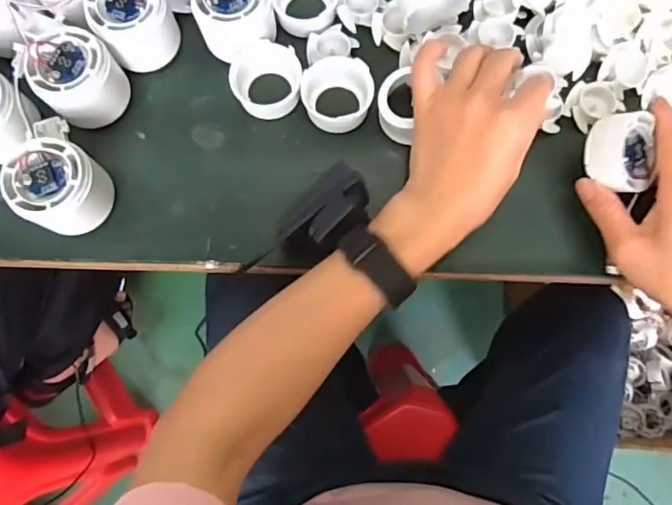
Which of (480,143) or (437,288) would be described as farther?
(437,288)

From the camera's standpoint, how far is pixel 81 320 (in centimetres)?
75.6

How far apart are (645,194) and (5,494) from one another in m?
0.831

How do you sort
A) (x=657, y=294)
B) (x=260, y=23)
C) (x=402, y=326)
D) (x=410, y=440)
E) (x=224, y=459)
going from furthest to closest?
1. (x=402, y=326)
2. (x=410, y=440)
3. (x=260, y=23)
4. (x=657, y=294)
5. (x=224, y=459)

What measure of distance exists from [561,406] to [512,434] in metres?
0.059

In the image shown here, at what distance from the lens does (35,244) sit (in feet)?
1.289

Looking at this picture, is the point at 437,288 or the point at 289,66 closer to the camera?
the point at 289,66

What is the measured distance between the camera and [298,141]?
396 millimetres

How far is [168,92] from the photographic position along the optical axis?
0.413m

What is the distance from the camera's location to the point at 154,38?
0.384m

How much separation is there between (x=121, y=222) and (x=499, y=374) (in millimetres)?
445

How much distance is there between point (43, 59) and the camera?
0.363 m

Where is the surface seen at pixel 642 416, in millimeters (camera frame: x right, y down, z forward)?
(532, 285, 884)

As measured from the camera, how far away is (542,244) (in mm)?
367

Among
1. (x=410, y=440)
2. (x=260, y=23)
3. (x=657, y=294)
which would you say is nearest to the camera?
(x=657, y=294)

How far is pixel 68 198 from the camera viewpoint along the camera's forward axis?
33.8 cm

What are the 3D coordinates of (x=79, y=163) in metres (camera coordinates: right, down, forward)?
(-0.174, -0.060, 0.345)

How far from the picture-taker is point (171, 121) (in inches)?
15.99

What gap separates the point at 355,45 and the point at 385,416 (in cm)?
43.7

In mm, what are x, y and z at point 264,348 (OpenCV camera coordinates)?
(-42, 56, 297)

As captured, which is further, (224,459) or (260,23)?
(260,23)

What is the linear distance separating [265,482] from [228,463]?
24.1cm

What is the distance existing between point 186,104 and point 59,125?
3.67 inches
